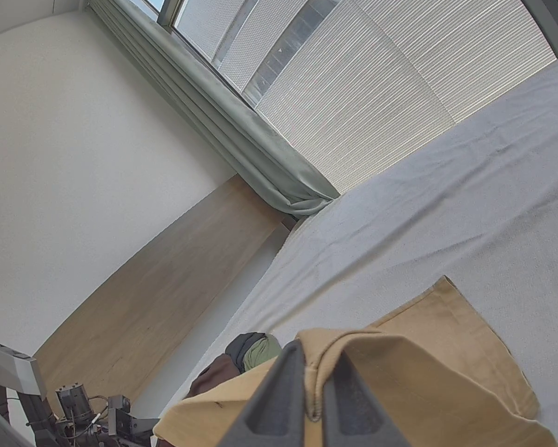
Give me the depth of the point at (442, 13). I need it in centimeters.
Estimated at 62.5 centimeters.
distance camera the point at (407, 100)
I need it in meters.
About 0.910 meters.
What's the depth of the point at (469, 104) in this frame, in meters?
Depth: 0.771 meters.
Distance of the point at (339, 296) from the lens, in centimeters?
52.1 centimeters or so.
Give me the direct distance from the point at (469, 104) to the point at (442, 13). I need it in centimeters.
The distance is about 40.6 centimeters.
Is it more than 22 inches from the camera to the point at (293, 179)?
yep
